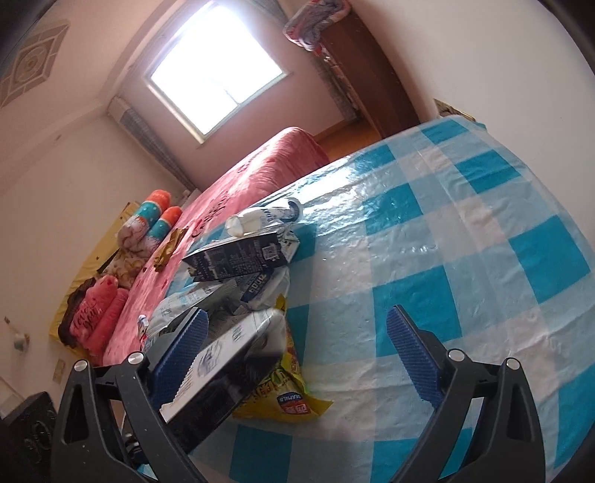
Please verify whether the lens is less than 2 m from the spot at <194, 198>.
no

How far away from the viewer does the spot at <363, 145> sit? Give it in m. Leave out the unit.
1.69

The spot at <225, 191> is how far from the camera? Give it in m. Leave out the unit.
1.21

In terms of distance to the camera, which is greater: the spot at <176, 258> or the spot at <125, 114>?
spot at <125, 114>

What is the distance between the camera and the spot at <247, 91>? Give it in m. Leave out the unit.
2.20

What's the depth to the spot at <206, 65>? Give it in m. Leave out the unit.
1.91

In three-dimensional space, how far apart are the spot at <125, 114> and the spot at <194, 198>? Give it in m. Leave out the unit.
1.70

